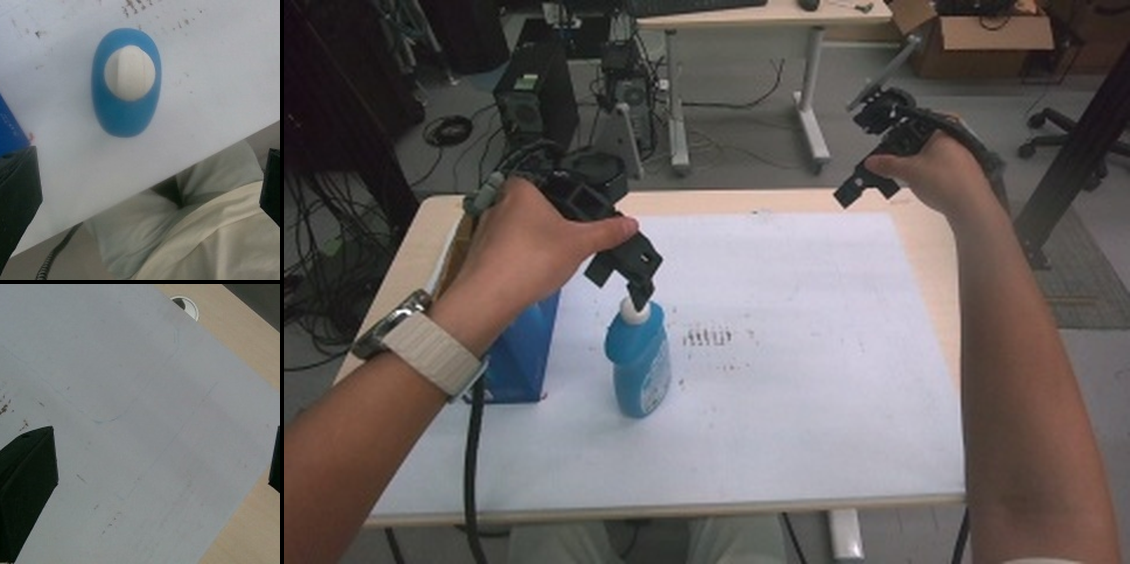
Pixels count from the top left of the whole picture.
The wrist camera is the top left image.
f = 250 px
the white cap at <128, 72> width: 3.2 cm.
